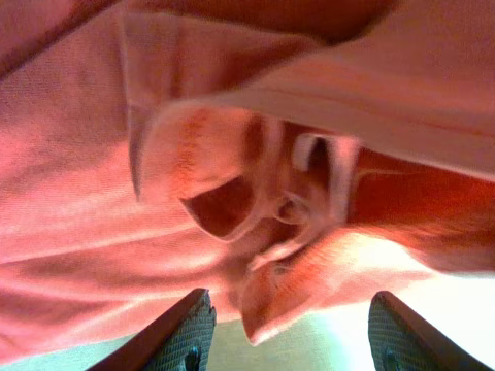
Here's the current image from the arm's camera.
- Checking alignment with the cloth at (62, 281): does the arm go left or right?
- left
- How far must I push the gripper forward so the fingertips line up with the cloth at (62, 281), in metres?
- 0.055 metres
